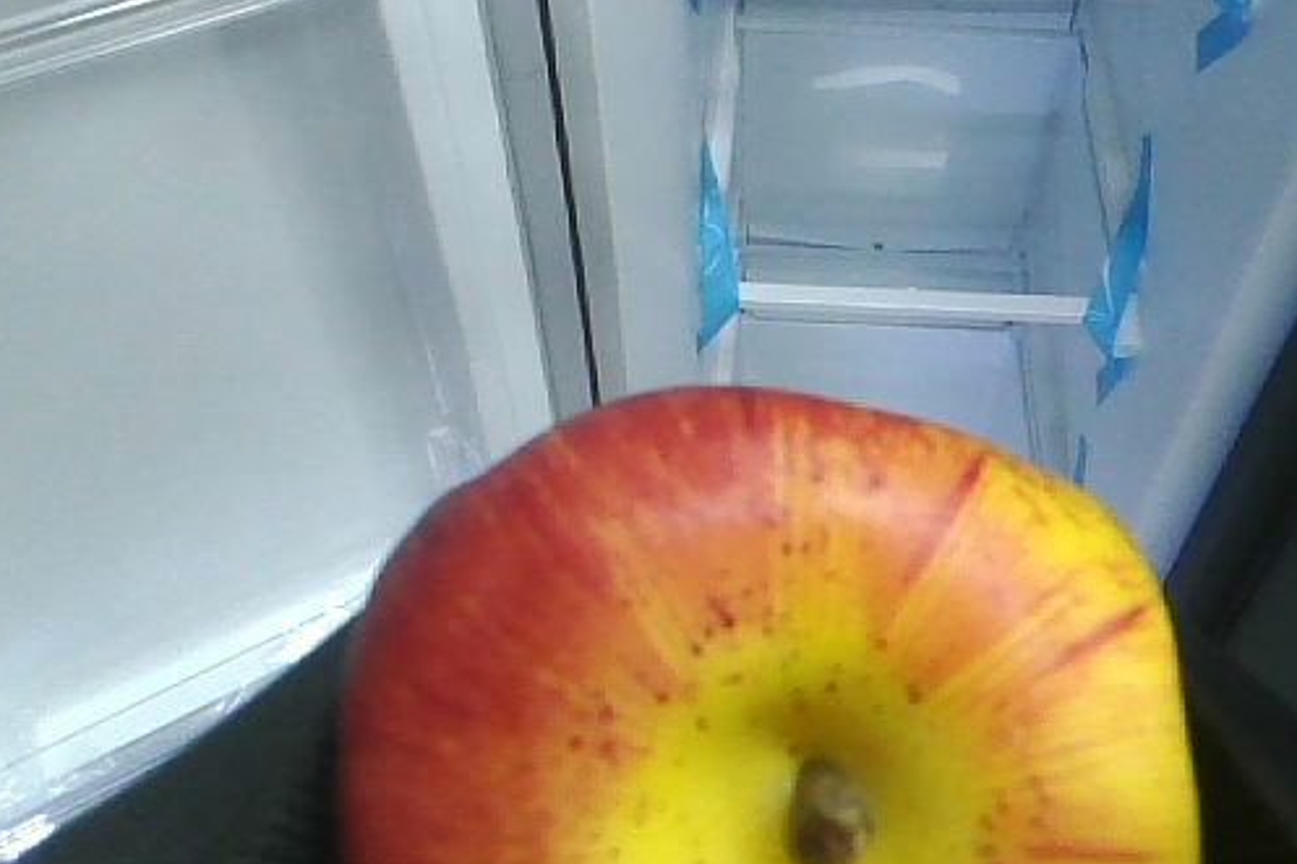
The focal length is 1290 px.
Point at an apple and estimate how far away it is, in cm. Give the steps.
Location: (763, 706)
Edges: (343, 713), (1180, 713)
Apparent size = 1180 − 343 = 837 px
Actual size ≈ 5.7 cm
Depth = focal length × actual size ÷ apparent size = 1290 × 5.7 ÷ 837 = 8.8 cm
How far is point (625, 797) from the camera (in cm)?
8.3
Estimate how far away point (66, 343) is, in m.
0.46
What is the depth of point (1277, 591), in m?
0.76
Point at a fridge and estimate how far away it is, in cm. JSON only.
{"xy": [408, 123], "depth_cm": 44.6}
